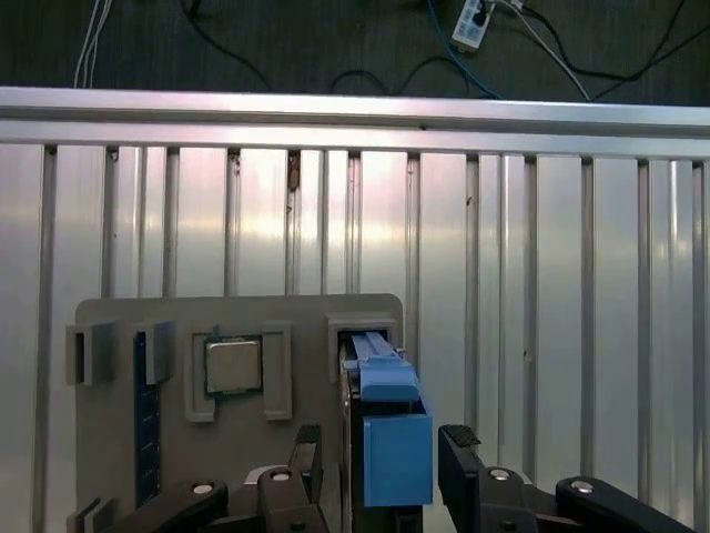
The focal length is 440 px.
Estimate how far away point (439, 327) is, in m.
0.292
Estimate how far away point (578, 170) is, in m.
0.299
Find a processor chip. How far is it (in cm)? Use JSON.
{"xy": [234, 365], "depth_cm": 26.9}
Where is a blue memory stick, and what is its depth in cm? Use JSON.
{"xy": [140, 422], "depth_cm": 25.4}
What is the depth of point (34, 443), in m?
0.278
